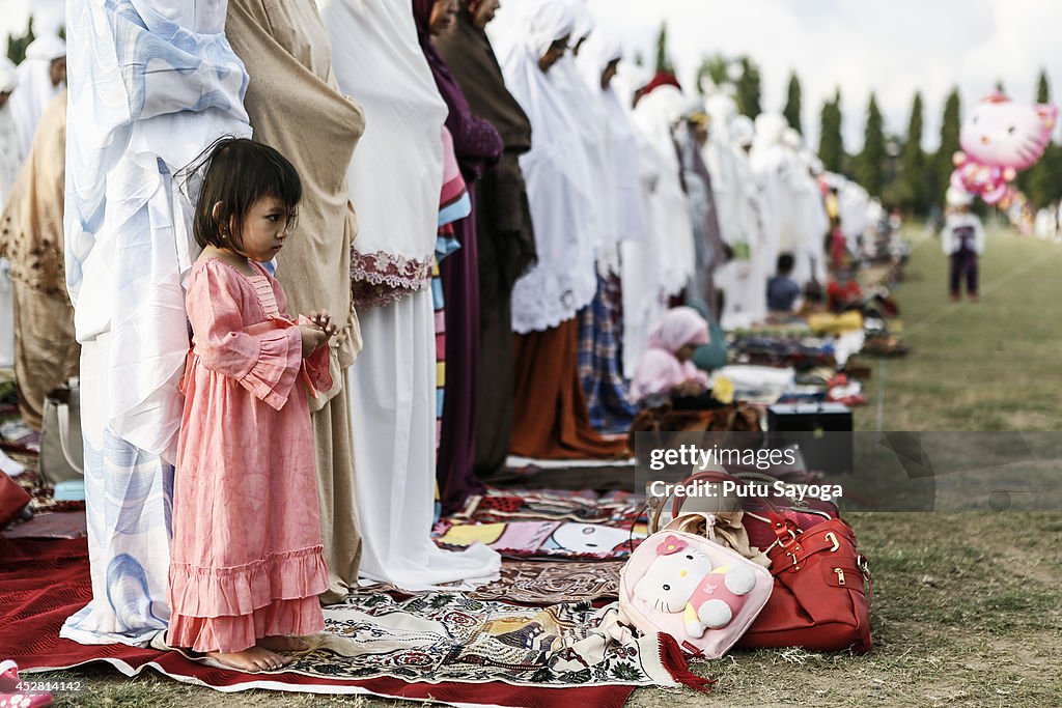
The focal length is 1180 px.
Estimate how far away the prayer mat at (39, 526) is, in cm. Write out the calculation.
Endpoints: (2, 531), (86, 527)
Real size ≈ 29.3 cm
Apparent size = √((86 − 2)² + (531 − 527)²) = 84 px
Distance = focal length × real size / apparent size = 1180 × 29.3 / 84 = 411.6 cm
